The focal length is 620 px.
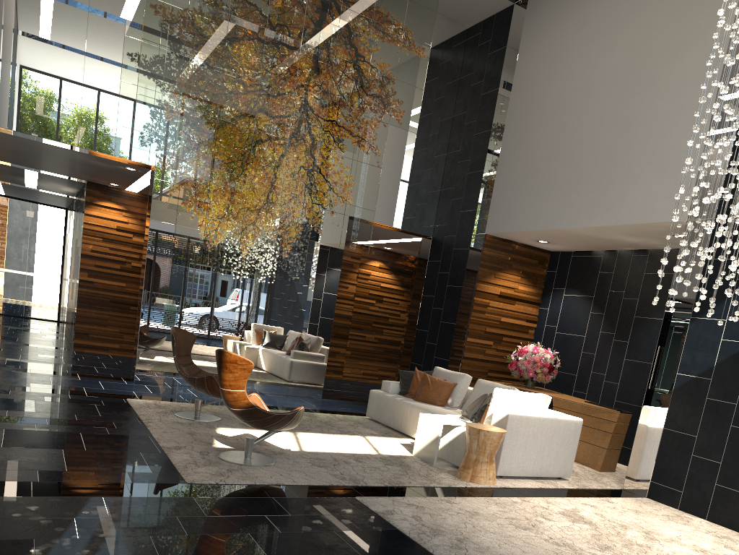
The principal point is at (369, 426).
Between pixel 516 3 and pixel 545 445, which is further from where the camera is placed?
pixel 516 3

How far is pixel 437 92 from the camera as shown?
9582 mm

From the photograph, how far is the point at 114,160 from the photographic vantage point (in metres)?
8.04

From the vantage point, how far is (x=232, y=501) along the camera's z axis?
4179 mm

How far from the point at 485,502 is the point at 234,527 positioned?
2.30 metres

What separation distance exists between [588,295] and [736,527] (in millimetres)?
4308

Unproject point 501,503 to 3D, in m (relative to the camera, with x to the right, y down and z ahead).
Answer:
(1.12, 0.64, 5.25)

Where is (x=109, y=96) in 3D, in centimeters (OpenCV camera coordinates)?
(-316, -402, 757)

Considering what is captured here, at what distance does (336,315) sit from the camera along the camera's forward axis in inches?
504

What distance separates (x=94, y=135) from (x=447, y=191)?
509 centimetres

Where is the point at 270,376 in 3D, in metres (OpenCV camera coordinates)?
(-1.49, -0.75, 9.34)

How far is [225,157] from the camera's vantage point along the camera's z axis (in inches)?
295

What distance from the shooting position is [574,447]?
6.54m

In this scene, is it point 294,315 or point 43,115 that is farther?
point 294,315

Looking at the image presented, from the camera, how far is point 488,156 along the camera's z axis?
29.5 ft

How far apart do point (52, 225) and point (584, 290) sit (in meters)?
13.1

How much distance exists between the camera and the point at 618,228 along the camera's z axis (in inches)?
280

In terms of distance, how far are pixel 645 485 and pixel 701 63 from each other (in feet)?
13.9

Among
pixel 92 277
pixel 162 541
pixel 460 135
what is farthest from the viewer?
pixel 92 277

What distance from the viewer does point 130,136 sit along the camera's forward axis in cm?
777

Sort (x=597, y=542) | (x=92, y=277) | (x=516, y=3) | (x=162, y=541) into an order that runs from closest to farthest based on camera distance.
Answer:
(x=162, y=541) → (x=597, y=542) → (x=516, y=3) → (x=92, y=277)

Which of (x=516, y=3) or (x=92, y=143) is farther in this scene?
(x=516, y=3)

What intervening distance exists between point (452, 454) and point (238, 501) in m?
2.76
